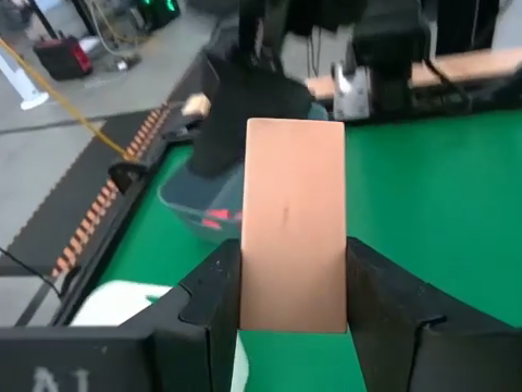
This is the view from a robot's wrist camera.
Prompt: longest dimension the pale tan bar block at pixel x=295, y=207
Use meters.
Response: Probably 0.059 m.

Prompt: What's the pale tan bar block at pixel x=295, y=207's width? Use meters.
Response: Maybe 0.029 m.

